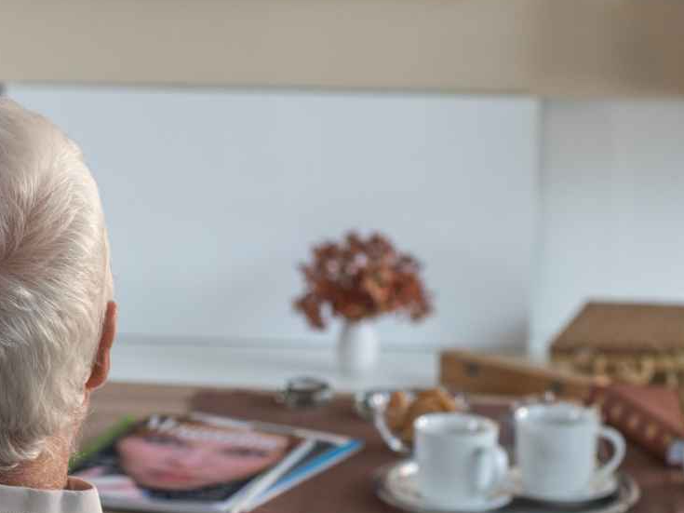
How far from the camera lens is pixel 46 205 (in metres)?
1.21

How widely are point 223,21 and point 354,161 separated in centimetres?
43

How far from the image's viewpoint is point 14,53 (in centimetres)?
413

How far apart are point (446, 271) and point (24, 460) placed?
3.03 m

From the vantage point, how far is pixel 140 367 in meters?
4.05

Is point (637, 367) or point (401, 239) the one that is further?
point (401, 239)

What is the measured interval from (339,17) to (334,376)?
2.62ft

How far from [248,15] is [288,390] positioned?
165cm

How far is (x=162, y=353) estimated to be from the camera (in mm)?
4175

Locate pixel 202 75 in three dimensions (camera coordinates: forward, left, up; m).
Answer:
(4.15, 0.31, 0.41)

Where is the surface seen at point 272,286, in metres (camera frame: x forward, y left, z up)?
(4.24, 0.16, -0.07)

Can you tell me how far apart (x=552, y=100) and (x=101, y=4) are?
41.0 inches

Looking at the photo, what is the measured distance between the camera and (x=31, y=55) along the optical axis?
4.14m

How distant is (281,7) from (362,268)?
2.14ft

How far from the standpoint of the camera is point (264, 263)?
13.9ft

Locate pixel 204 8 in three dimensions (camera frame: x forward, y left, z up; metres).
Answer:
(4.12, 0.31, 0.56)

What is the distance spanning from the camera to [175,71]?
415 cm

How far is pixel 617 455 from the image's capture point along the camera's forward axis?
2.32 meters

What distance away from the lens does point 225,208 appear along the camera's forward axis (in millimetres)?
4197
